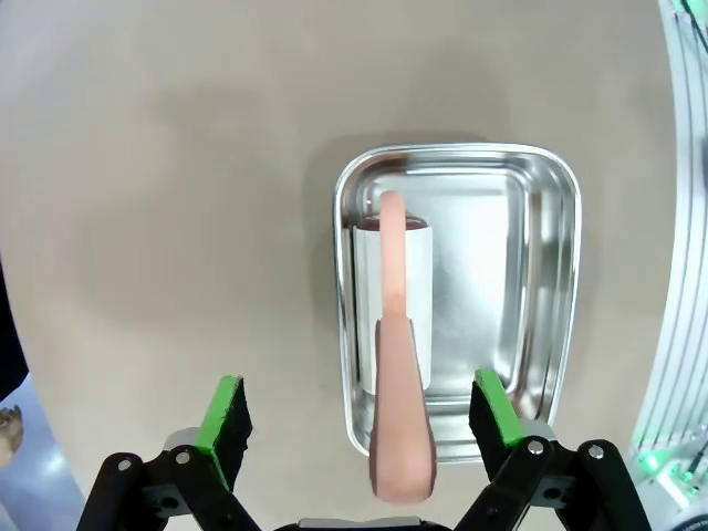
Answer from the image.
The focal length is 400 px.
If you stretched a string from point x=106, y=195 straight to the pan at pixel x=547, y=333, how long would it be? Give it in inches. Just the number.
12.8
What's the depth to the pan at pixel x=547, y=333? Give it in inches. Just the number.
8.9
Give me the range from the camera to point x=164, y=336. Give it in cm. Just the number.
28.8
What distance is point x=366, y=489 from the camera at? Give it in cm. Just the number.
30.7
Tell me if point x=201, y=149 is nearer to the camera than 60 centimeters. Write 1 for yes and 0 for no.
1
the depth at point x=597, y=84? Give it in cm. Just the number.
21.3
